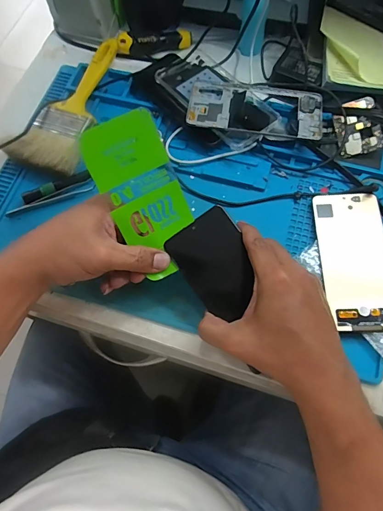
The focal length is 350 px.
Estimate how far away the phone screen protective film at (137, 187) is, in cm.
32.7
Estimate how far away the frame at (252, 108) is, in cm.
43.7
